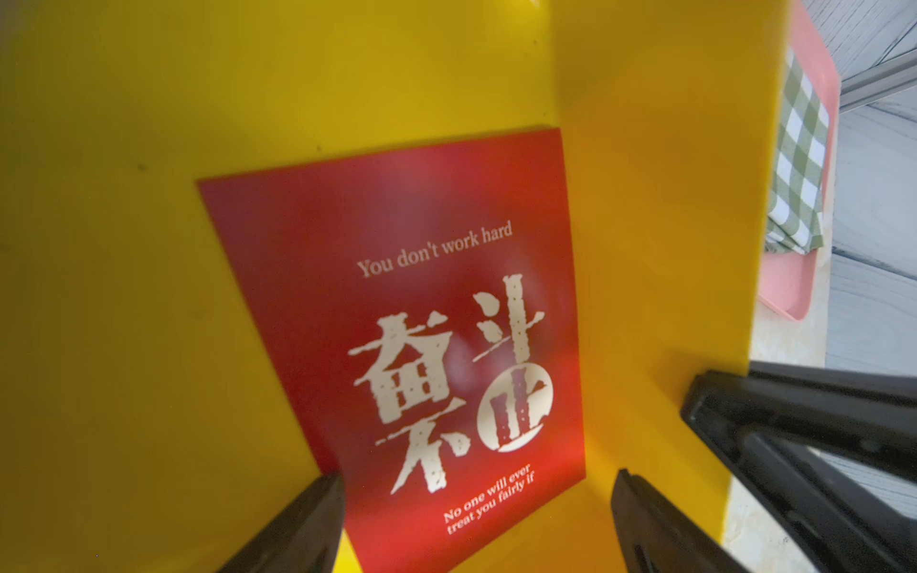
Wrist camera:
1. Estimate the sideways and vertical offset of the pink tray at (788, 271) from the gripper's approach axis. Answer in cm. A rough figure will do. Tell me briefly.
Shift 35 centimetres right and 4 centimetres down.
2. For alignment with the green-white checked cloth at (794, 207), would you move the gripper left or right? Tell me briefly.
Going by the photo, right.
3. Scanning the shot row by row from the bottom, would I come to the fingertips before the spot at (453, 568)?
No.
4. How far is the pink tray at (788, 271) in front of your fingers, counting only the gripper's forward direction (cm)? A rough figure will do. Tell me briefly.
It's 26 centimetres.
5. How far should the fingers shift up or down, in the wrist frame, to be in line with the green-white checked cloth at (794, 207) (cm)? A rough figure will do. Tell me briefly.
Roughly 2 centimetres up.
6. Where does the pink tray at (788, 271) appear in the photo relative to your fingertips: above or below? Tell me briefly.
The pink tray at (788, 271) appears above the fingertips in the photo.
